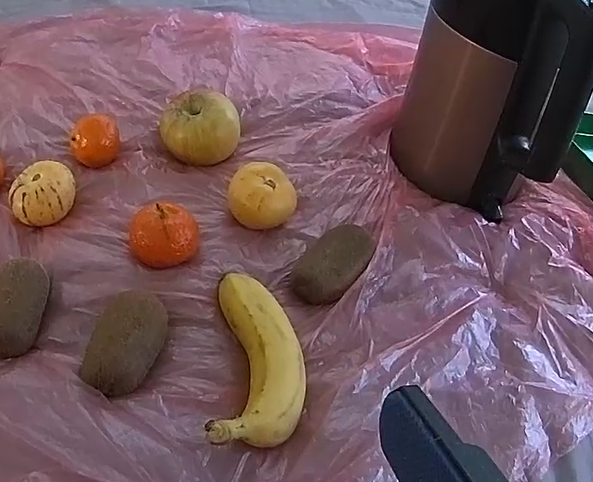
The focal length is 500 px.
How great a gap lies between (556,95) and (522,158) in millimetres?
66

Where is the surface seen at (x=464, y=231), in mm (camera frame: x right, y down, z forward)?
(137, -8, 391)

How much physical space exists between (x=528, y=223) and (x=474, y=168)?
0.223 ft

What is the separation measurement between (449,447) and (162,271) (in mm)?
271

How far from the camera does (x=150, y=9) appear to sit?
1.937 ft

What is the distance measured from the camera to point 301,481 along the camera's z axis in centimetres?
23.1

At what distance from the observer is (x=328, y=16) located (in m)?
0.710

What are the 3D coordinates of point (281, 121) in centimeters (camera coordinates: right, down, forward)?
(-1.1, -11.1, 46.4)

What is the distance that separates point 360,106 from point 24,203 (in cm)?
34.2

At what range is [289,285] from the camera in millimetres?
342

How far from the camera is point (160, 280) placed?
32.5 cm

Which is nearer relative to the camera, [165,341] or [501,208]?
[165,341]

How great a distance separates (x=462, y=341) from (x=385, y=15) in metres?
0.619

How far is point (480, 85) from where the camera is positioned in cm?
37.2

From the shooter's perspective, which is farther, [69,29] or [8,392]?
[69,29]

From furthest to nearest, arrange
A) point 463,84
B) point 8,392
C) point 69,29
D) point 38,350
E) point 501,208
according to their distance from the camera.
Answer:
point 69,29 → point 501,208 → point 463,84 → point 38,350 → point 8,392

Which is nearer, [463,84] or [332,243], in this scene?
[332,243]

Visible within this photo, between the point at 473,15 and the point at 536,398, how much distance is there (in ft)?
0.879

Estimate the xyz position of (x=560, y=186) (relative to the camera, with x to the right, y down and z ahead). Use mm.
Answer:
(280, -55, 472)

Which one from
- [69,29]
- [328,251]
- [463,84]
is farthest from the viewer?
[69,29]

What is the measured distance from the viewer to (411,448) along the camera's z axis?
9.9 centimetres

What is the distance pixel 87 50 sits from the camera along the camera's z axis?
504mm

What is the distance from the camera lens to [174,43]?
0.536m
